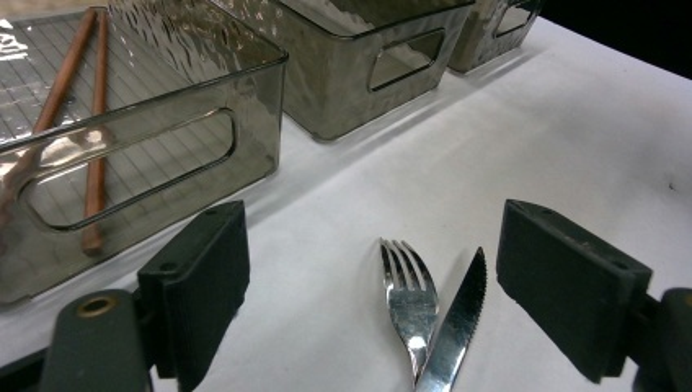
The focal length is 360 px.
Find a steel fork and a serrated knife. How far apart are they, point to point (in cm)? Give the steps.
Steel fork: pixel (408, 294), depth ≈ 16.4 cm
Serrated knife: pixel (452, 322), depth ≈ 16.5 cm
Difference across the image ≈ 2.5 cm
Depth difference = 16.5 − 16.4 = 0.1 cm
Straight-line distance = √(difference across the image² + depth difference²) = √(2.5² + 0.1²) = 2.5 cm
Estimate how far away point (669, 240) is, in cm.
24.4
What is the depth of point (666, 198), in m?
0.276
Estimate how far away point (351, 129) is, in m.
0.258
